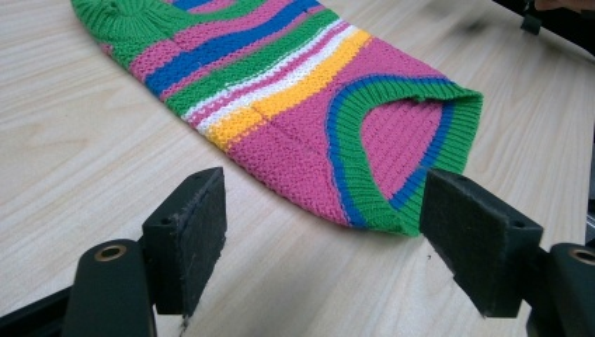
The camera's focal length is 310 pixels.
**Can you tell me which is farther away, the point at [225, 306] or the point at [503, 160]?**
the point at [503, 160]

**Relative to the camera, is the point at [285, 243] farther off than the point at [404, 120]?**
no

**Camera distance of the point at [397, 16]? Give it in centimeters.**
29.4 centimetres

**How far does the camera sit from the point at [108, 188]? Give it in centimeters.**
13.5 centimetres

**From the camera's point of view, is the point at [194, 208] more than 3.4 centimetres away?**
yes

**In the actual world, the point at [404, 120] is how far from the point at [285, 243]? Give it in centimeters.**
11.8 centimetres

